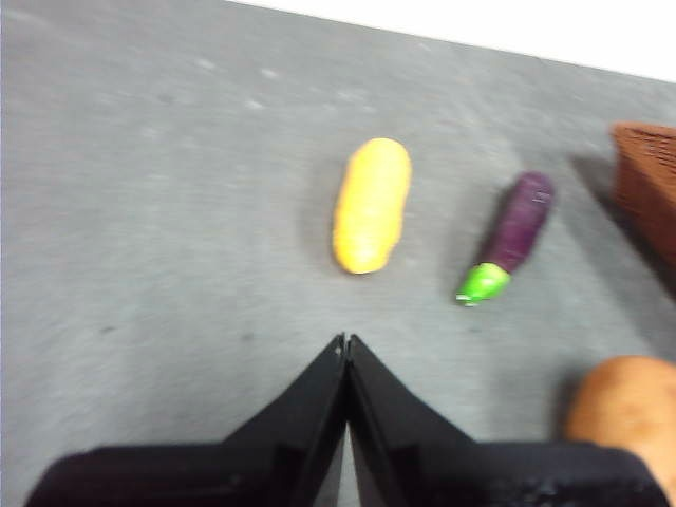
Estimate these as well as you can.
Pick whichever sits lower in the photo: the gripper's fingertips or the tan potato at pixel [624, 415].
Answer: The tan potato at pixel [624, 415].
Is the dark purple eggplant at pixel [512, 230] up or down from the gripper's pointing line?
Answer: Down.
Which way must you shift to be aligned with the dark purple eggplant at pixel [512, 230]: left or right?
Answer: Right.
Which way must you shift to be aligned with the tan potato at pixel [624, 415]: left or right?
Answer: Right.
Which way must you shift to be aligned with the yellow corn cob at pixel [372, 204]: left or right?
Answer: Right.
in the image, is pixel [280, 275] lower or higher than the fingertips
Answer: Higher.
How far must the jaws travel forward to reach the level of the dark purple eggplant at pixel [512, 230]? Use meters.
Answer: 0.216 m.
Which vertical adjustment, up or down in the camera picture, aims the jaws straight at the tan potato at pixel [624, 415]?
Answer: Down.
